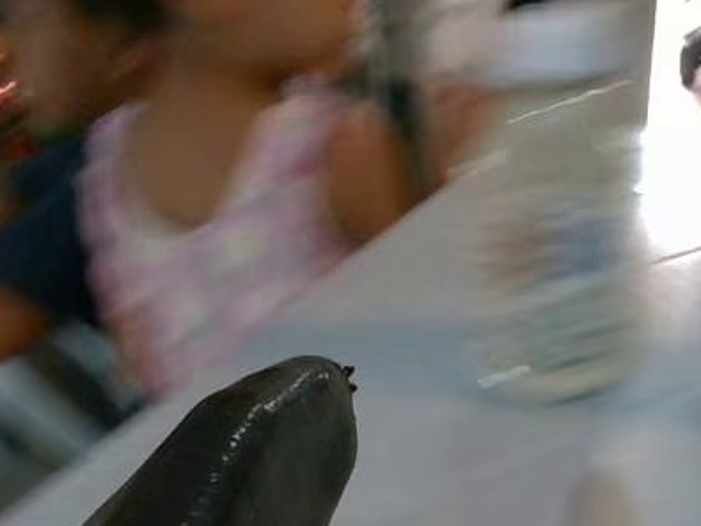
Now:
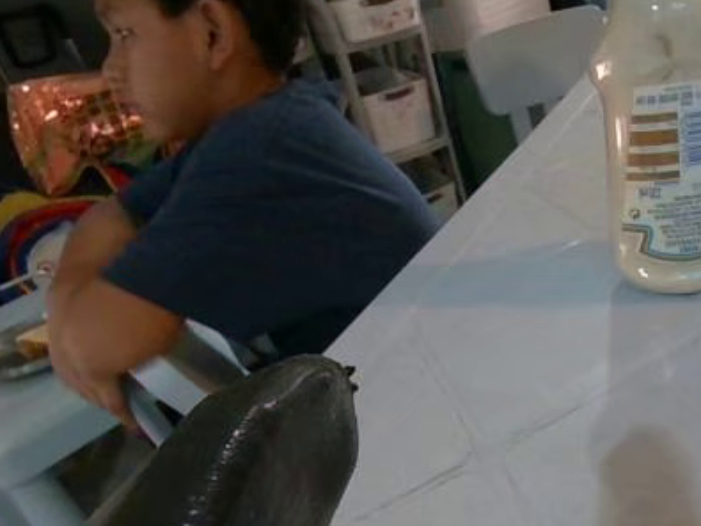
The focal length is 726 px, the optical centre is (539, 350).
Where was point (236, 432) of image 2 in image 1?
on the gripper
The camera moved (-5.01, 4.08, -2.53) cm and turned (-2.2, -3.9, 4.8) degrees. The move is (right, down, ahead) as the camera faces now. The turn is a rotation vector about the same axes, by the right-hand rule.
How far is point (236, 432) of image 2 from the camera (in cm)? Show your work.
Match in image 1: it moves with the camera, so can't triangulate
Depth: about 7.2 cm
